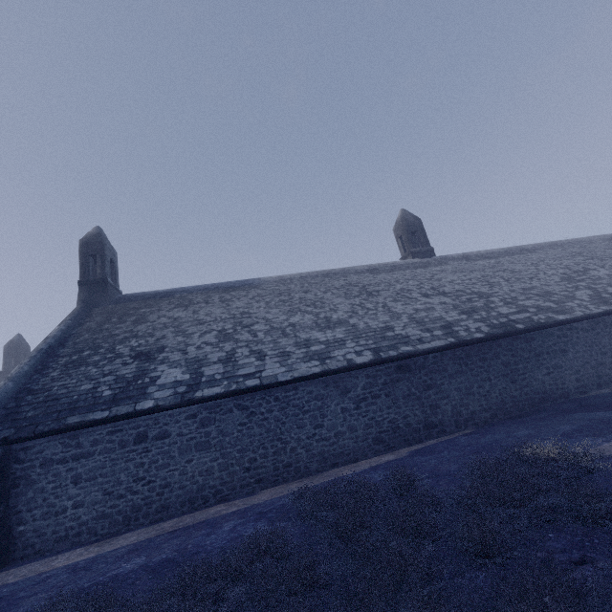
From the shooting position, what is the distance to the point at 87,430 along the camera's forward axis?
27.3 feet

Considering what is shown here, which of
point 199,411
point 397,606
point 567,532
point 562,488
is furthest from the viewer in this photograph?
point 199,411

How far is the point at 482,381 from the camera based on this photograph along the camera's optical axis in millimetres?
11062

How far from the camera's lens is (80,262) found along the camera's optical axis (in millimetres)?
15180

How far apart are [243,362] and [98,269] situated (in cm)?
1028

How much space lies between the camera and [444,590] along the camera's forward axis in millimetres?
3057

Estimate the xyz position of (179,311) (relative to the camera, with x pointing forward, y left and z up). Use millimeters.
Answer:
(13922, 5765, -239)

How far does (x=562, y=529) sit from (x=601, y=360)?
1237cm

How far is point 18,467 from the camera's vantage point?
7789 millimetres

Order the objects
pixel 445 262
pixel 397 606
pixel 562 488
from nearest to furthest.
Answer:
pixel 397 606, pixel 562 488, pixel 445 262

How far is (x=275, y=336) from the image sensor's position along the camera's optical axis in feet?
38.9

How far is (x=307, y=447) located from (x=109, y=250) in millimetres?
14420

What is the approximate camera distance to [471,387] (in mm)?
10898

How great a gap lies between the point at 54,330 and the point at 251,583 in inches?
512

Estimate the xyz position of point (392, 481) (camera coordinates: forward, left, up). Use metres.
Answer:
(6.37, -1.80, -3.65)

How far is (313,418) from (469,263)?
52.2 ft

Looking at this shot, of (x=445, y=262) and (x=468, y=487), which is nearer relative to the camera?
(x=468, y=487)

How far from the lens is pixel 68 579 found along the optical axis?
226 inches

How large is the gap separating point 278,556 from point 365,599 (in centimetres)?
182

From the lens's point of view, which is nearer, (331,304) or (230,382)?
(230,382)

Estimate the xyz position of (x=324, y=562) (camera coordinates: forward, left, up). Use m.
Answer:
(3.88, -0.24, -3.25)

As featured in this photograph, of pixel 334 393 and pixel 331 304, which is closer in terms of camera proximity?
pixel 334 393

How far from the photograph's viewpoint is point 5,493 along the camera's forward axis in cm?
750
